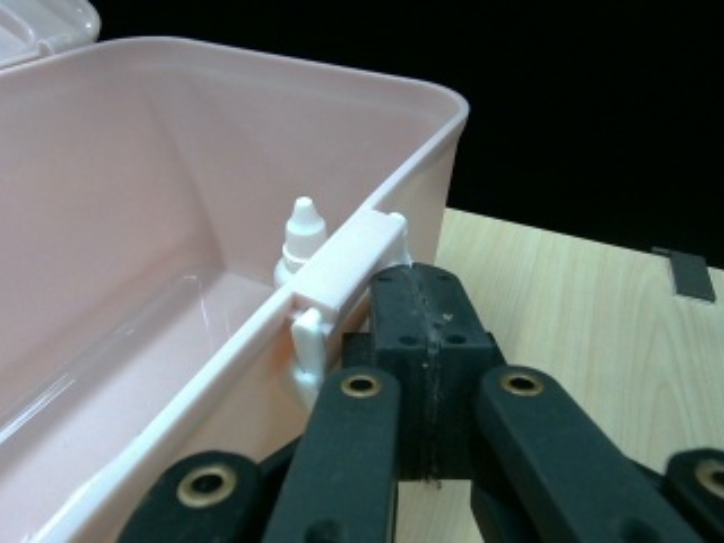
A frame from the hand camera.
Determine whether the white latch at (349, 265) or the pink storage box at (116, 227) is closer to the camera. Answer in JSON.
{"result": "white latch"}
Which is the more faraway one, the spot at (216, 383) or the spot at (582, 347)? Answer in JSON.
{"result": "spot at (582, 347)"}
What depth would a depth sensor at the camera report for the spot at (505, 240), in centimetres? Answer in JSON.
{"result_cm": 32.3}
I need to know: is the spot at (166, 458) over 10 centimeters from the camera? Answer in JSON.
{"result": false}
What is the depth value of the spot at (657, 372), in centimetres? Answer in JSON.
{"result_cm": 23.9}
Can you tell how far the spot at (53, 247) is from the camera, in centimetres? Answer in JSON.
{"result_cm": 21.2}
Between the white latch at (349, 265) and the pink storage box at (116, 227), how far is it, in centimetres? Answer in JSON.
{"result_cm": 19.2}
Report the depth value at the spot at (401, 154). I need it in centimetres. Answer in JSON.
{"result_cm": 19.4}
